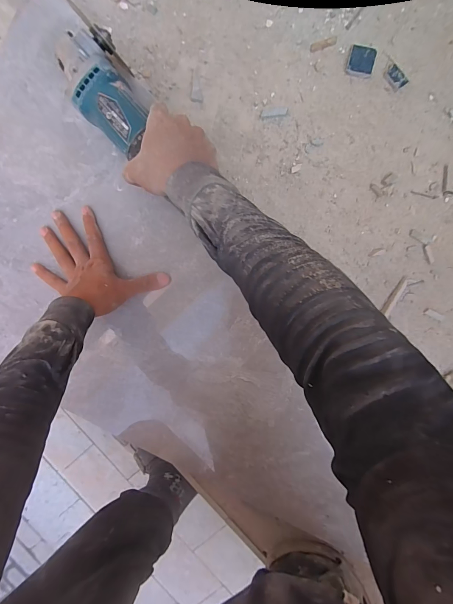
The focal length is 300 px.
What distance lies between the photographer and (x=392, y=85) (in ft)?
1.502

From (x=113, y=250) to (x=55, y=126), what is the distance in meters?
0.186

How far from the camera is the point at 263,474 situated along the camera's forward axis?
1.399ft

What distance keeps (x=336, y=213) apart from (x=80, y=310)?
0.397 meters

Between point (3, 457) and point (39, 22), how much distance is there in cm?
52.6

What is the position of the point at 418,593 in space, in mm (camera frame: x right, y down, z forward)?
(73, 111, 116)

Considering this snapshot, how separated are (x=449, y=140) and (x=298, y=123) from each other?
229 millimetres

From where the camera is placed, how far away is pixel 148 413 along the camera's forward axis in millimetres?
433

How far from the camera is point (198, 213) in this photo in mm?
267

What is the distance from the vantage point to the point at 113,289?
1.230 feet

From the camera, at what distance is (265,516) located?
1.463ft

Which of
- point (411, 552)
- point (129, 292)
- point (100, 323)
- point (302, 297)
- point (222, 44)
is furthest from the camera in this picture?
point (222, 44)

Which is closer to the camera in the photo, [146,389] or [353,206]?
[146,389]

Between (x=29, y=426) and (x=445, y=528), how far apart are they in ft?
0.910

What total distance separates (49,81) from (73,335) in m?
0.360

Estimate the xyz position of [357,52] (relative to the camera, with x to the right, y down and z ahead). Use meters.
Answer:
(0.195, -0.372, 0.453)

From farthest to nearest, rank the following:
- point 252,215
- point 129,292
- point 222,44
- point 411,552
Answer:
point 222,44, point 129,292, point 252,215, point 411,552

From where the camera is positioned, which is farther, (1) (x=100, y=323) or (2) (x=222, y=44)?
(2) (x=222, y=44)

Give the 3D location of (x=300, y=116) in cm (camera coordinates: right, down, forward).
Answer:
(11.6, -29.0, 47.6)

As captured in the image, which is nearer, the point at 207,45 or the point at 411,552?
the point at 411,552

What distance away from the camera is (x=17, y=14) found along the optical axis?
406 mm

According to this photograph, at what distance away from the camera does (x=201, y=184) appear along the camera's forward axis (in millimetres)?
264

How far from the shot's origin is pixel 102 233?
42.1cm
